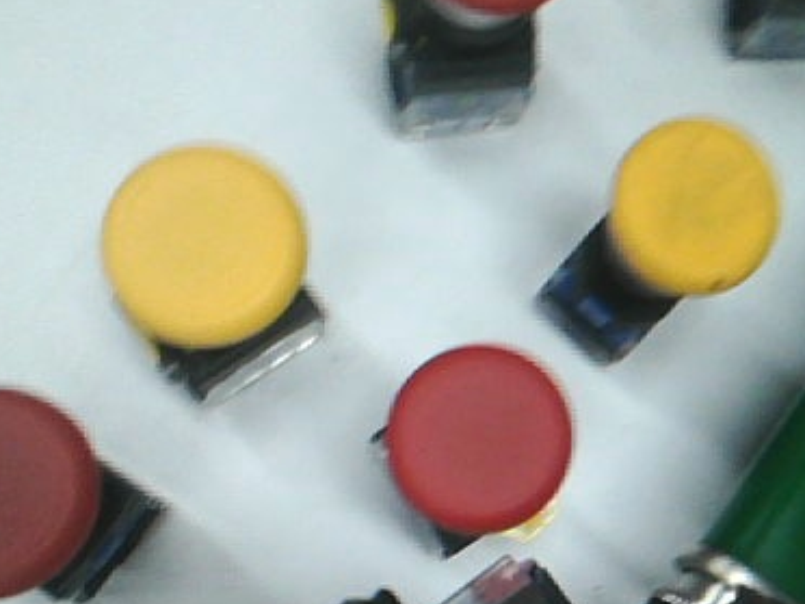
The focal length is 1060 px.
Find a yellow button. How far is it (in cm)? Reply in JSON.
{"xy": [204, 247], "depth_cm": 20.5}
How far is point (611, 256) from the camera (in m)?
0.248
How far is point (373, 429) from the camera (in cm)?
28.3
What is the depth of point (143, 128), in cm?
27.9
